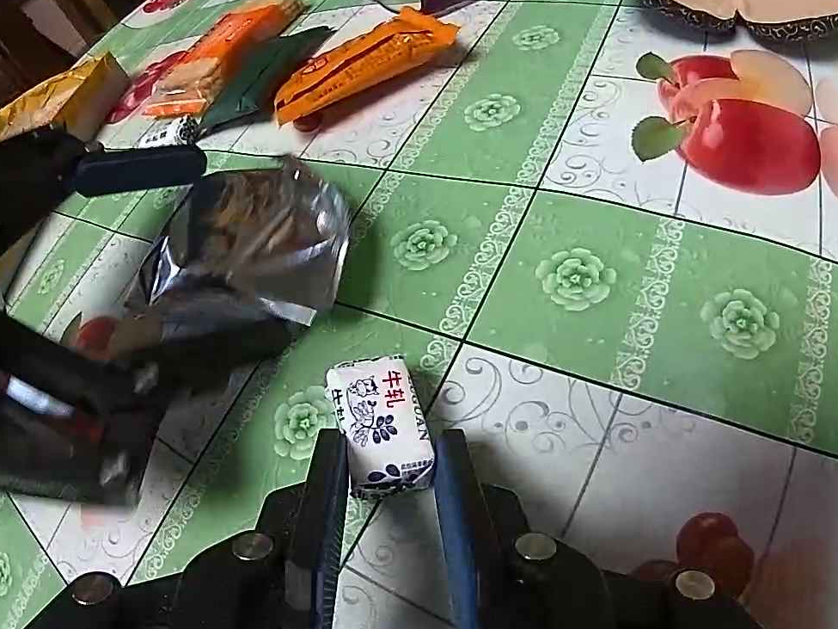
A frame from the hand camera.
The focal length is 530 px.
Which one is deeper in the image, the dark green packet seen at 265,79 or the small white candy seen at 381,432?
The dark green packet
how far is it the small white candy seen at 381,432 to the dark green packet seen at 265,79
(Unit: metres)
Roughly 0.213 metres
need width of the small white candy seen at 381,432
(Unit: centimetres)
Roughly 1.9 centimetres
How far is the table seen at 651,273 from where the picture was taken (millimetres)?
Roughly 136 millimetres
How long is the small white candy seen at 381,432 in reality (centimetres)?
Roughly 3.4 centimetres
